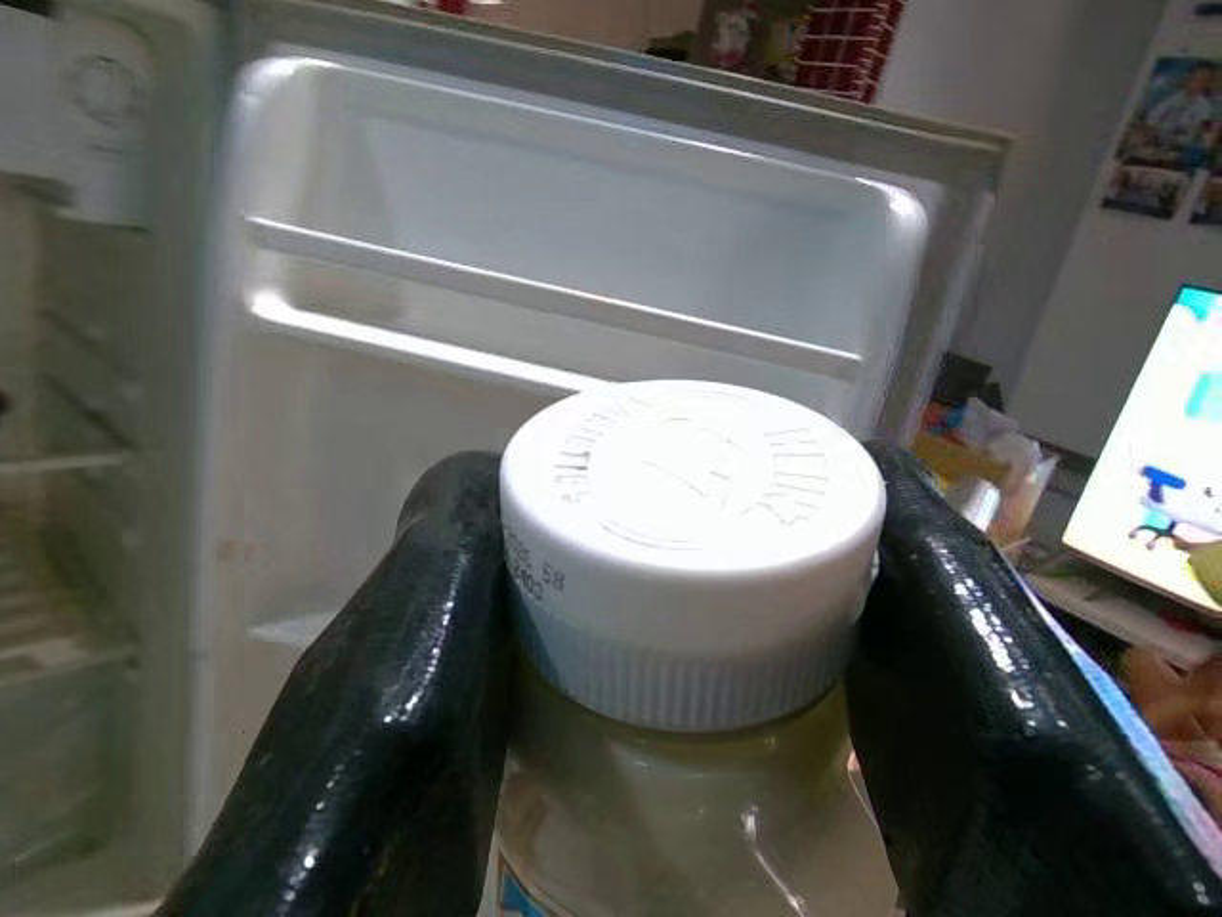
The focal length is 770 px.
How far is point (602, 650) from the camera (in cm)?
6.6
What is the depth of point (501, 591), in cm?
7.1
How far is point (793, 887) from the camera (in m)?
0.076
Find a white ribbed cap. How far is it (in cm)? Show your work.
Pixel: (694, 524)
Opposite edges: (508, 555), (873, 555)
Size in the image = 873 − 508 = 365 px
Actual size ≈ 3.3 cm
Distance = focal length × actual size / size in the image = 770 × 3.3 / 365 = 7.0 cm
